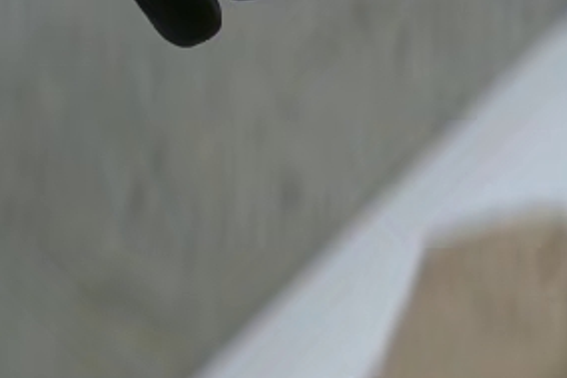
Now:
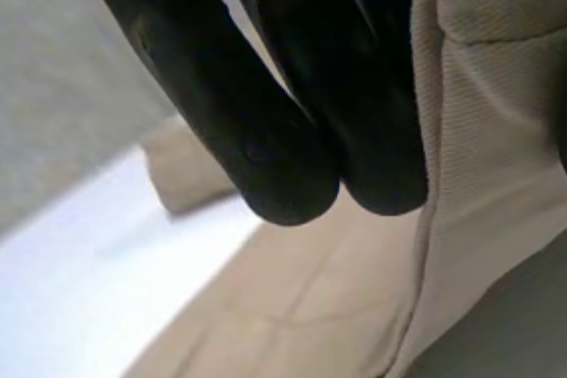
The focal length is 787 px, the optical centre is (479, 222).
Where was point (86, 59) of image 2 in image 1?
[67, 366]
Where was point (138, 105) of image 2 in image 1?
out of view
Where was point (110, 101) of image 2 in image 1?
out of view
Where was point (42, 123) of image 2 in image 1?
out of view
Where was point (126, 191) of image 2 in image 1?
out of view
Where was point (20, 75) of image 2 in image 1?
out of view
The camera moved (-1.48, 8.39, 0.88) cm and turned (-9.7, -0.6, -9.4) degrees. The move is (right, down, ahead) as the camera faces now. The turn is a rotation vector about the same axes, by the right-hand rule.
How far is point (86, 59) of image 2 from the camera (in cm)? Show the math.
Match in image 1: (67, 366)
Lens distortion: small
With the camera's turn undone = (67, 366) rotated by (9.7, 0.6, 9.4) degrees = (74, 164)
Shift in y = 164 - 59 = 105 px
Pixels from centre = 164 - 222 = -58 px
Depth = (focal length × move down - pixels from centre × move ahead) / shift = (787 × 8.39 - (-58) × 0.88) / 105 = (6602.93 - (-51.04)) / 105 = 6653.97 / 105 = 63.4 cm
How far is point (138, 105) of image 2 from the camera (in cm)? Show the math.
Match in image 1: out of view, so can't triangulate
Estimated depth ≈ 65.3 cm
